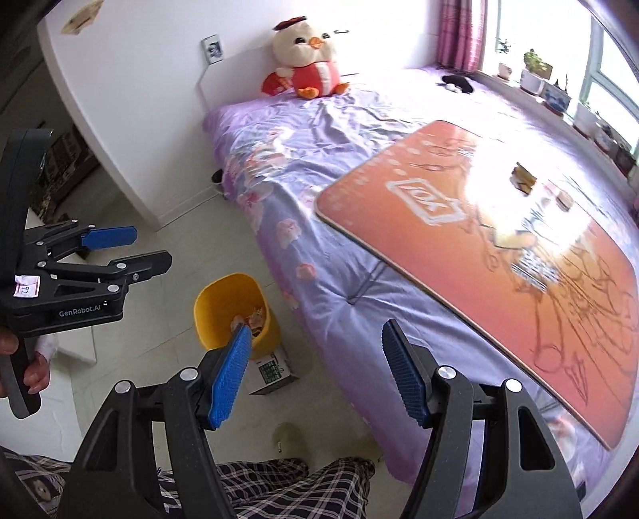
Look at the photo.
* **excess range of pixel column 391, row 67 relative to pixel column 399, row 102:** 286 millimeters
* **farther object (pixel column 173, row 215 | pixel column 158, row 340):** pixel column 173, row 215
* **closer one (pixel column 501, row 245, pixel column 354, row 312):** pixel column 501, row 245
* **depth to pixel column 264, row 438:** 721 millimeters
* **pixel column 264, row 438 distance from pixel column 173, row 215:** 1377 millimeters
